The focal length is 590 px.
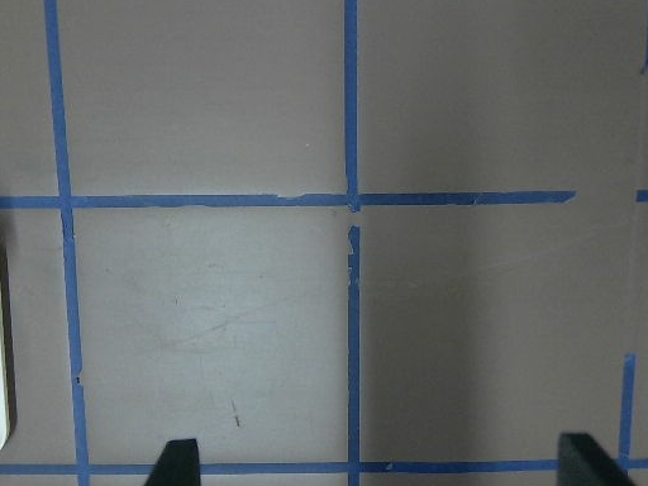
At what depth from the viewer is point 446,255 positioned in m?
0.501

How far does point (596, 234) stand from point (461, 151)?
5.39 inches

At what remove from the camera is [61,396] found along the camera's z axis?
52.3 centimetres

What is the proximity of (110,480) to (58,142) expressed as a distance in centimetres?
30.3

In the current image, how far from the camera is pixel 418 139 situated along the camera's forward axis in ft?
1.598

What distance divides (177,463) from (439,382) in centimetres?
41.5

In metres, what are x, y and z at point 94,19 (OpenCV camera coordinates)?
(-0.186, -0.181, 0.475)

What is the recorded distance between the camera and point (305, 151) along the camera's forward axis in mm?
489

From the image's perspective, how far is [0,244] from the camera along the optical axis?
1.650ft

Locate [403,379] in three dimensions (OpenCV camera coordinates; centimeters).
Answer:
(7.0, 12.0, 51.7)

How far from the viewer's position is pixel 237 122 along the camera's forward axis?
1.595 ft

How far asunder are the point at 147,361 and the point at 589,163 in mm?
414

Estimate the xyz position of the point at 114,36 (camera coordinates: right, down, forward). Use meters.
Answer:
(-0.170, -0.168, 0.477)

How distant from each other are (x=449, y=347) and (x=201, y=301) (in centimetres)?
21.9

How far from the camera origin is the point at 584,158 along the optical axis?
19.22 inches

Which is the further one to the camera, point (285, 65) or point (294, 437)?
point (294, 437)

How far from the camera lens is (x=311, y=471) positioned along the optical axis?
53.1 cm

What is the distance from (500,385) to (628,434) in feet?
0.413

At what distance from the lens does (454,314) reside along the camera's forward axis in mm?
509

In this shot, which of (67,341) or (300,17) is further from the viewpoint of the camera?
(67,341)
